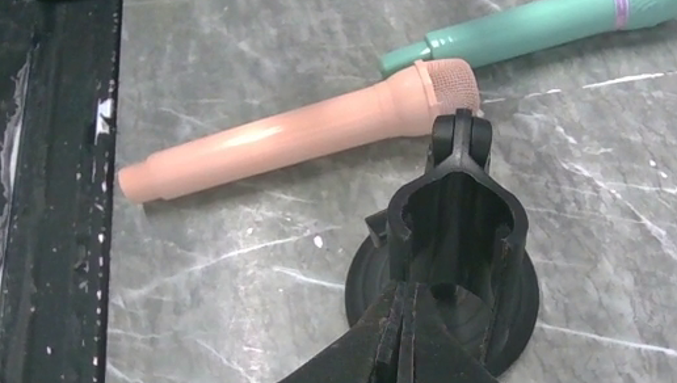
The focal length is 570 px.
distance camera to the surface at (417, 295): 13 centimeters
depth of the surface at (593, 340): 31 centimeters
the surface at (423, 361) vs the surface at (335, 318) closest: The surface at (423, 361)
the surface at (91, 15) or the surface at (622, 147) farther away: The surface at (91, 15)
